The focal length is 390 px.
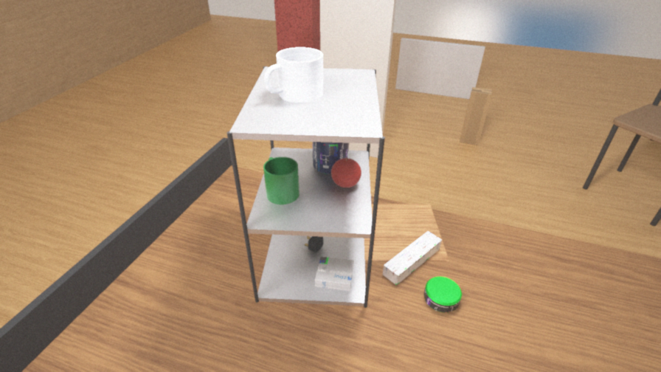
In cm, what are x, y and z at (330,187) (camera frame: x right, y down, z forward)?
(0.1, 0.4, 90.4)

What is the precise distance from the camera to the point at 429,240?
1.044m

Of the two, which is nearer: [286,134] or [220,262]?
[286,134]

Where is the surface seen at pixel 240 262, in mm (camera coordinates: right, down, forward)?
(-239, 202, 1026)

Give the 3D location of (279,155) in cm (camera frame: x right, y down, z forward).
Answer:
(-13.3, -8.0, 101.7)

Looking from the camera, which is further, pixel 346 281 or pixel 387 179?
pixel 387 179

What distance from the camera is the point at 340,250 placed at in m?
1.046

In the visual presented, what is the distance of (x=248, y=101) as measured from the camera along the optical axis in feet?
2.492

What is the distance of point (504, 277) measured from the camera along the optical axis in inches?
39.12

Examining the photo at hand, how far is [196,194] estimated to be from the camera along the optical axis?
1234 mm

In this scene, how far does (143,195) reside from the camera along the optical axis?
2265 mm

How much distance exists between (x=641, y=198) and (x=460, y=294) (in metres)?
2.065

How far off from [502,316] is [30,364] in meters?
1.023

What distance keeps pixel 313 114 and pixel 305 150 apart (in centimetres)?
32.8

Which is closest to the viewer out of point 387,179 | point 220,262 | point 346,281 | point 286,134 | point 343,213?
point 286,134

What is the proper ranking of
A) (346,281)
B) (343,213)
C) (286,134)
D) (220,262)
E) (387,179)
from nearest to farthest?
(286,134), (343,213), (346,281), (220,262), (387,179)

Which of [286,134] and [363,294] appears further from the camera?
[363,294]

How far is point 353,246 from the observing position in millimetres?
1060

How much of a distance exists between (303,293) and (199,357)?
262 mm

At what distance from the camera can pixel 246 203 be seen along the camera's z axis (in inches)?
48.29

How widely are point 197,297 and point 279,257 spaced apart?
222 mm

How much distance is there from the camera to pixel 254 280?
87.7 cm

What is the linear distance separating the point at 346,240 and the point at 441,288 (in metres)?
0.287
